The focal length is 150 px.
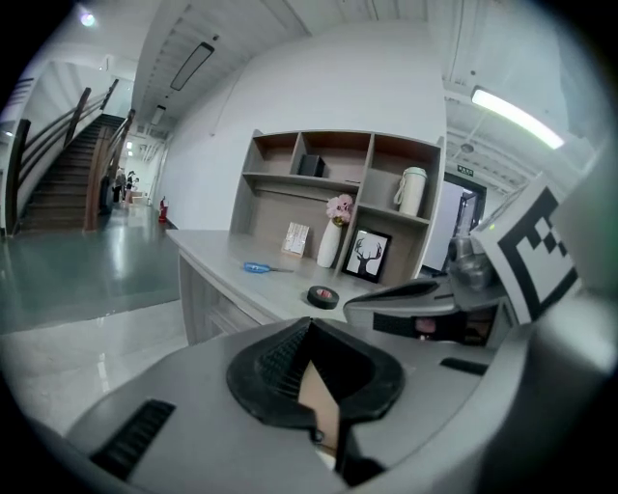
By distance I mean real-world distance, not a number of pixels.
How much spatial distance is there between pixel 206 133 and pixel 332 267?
6.831 ft

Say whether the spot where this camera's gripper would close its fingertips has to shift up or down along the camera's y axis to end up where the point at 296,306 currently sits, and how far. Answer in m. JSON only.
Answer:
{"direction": "down", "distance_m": 0.069}

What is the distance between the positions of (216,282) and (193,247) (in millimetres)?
159

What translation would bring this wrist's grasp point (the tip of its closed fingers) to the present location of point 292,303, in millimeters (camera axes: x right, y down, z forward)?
(-40, 65, 183)

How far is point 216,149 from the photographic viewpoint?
114.7 cm

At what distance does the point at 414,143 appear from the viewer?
0.380 metres

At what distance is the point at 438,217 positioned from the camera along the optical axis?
48.0 cm

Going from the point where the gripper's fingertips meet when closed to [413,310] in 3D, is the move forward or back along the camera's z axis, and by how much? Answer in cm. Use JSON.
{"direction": "back", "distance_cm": 3.3}

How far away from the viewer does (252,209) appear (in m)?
0.839

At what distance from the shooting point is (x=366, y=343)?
0.064 meters

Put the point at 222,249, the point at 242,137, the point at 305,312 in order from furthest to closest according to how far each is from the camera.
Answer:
the point at 242,137 → the point at 222,249 → the point at 305,312

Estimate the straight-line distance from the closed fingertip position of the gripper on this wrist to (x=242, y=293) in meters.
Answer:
0.221

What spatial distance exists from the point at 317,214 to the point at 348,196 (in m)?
0.188

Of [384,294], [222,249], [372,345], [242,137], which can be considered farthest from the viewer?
[242,137]

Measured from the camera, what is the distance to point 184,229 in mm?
1533

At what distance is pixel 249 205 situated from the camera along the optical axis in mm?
810

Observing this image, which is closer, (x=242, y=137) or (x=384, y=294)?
(x=384, y=294)

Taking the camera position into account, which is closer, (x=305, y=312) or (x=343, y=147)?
(x=305, y=312)

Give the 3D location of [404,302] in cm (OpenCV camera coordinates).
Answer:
(7.1, 4.1, 9.2)

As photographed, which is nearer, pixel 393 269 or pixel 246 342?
pixel 246 342

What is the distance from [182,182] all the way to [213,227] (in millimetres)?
1217

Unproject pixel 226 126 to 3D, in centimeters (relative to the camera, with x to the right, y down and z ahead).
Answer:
(-79.3, -118.5, 108.0)

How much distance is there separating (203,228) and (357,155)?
57.70 inches

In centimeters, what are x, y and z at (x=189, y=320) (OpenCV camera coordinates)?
(-63.9, 40.3, 61.6)

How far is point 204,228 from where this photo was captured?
4.153 ft

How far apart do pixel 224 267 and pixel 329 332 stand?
0.363 metres

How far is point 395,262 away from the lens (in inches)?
21.51
